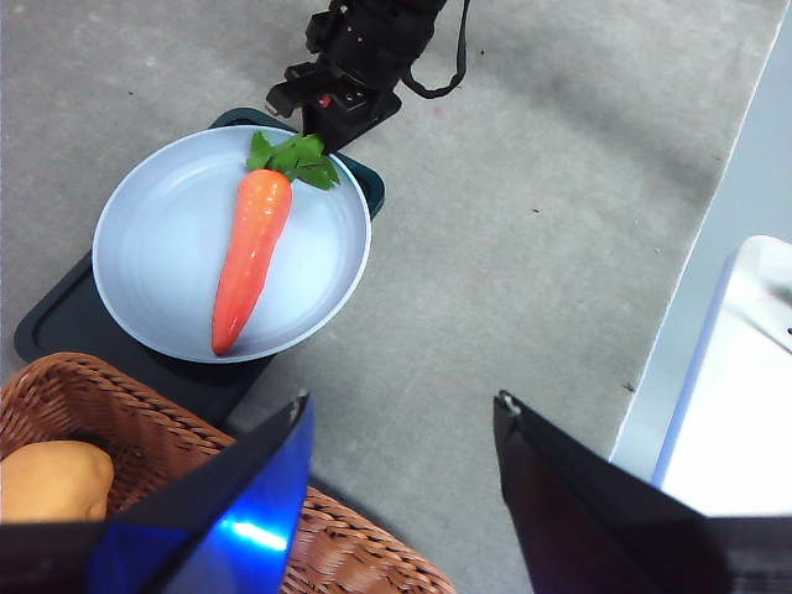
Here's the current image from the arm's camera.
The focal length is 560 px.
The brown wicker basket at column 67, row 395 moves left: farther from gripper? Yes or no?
Yes.
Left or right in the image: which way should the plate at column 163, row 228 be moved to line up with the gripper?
Right.
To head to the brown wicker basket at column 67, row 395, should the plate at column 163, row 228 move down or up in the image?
Down.
